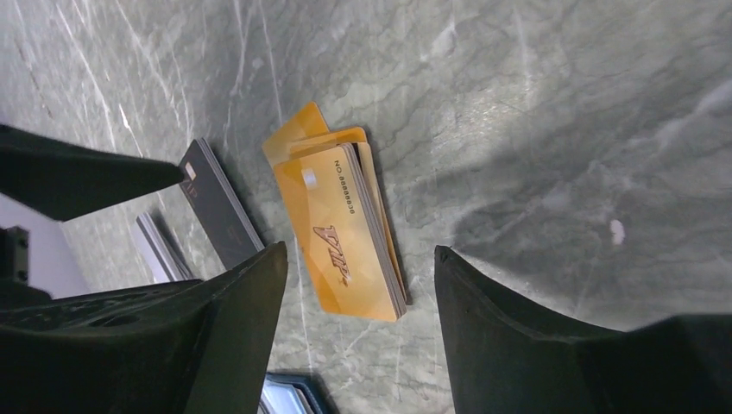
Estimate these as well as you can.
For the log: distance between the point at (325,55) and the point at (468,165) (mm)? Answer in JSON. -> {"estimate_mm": 79}
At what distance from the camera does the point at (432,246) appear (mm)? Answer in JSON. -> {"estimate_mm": 162}
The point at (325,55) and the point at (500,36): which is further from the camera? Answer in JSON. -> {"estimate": "point at (325,55)"}
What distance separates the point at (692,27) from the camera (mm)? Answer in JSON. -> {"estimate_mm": 90}
